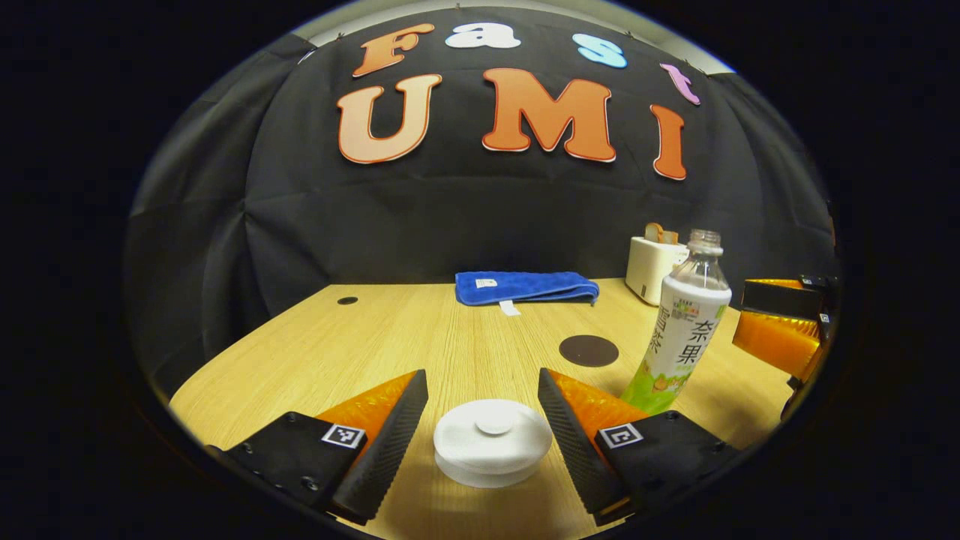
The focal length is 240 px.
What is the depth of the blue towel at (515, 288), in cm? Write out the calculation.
True size ~ 36.2 cm
Opposite edges: (455, 288), (598, 288)
Size in the image = 598 - 455 = 143 px
Distance from the camera = focal length * true size / size in the image = 240 * 36.2 / 143 = 60.8 cm
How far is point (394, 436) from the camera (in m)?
0.077
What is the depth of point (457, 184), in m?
0.589
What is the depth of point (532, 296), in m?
0.571
